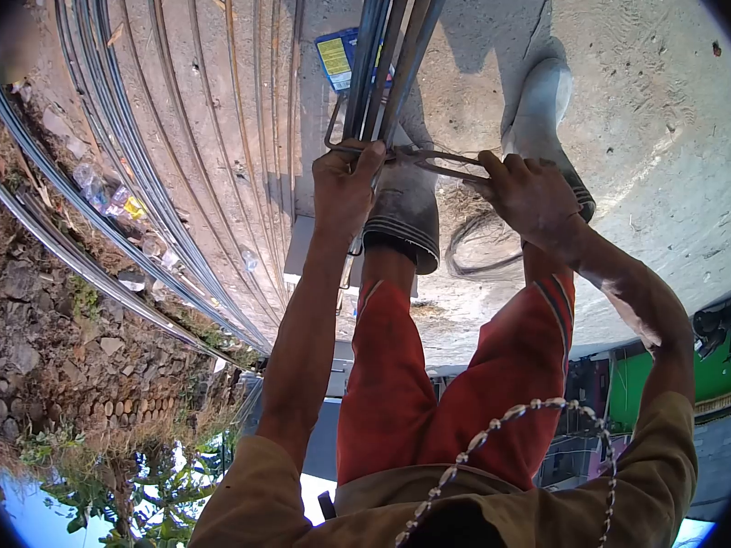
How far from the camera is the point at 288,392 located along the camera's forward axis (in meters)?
0.271

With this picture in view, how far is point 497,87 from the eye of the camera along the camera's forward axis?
40.0cm

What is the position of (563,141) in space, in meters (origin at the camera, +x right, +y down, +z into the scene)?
(0.460, -0.305, 0.479)

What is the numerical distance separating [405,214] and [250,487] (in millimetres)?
438

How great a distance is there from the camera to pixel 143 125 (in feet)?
1.569

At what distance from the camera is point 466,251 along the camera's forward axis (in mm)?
1046

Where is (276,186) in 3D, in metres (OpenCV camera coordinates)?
(-0.245, -0.241, 0.725)

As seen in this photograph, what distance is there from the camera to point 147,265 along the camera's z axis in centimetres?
128.0

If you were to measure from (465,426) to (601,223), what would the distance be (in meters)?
0.867

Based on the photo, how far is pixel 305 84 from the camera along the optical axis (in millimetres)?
444

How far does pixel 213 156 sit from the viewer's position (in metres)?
0.620

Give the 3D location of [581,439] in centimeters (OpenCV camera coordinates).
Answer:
(579.0, 445.7, 488.3)

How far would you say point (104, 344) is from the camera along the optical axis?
58.97 inches

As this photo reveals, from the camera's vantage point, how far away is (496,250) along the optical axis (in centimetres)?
101.6
